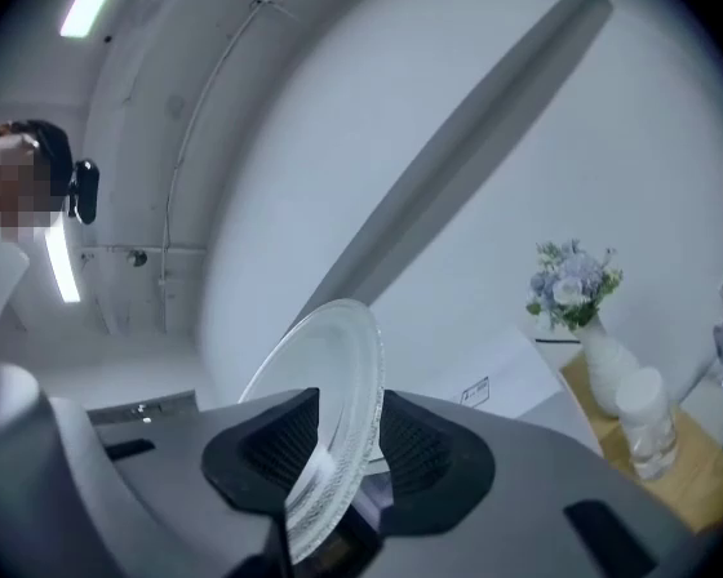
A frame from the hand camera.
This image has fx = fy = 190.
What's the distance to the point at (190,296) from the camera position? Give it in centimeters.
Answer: Approximately 201.3 centimeters.
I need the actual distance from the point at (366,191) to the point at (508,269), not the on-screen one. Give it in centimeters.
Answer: Straight line: 51.1 centimeters.
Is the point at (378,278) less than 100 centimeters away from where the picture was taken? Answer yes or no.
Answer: yes
